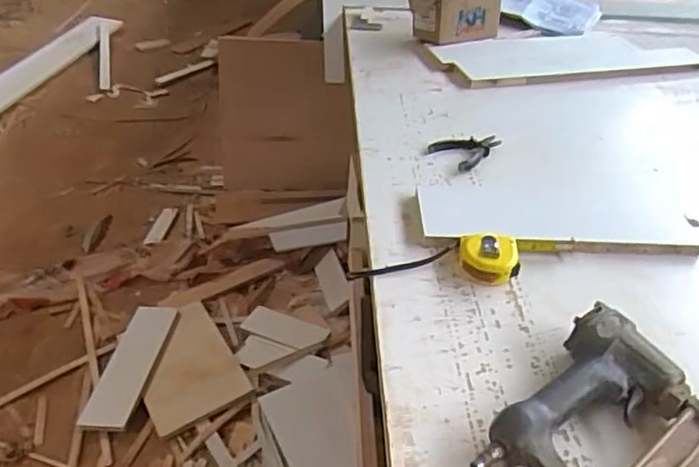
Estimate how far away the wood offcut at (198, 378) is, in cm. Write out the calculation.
Edges: (180, 307), (230, 405)
Real span ~ 27.1 cm
Span in pixels = sqrt((230 - 180)**2 + (405 - 307)**2) = 110 px
Focal length ~ 620 px
Distance from the camera = focal length * real span / span in pixels = 620 * 27.1 / 110 = 152.7 cm
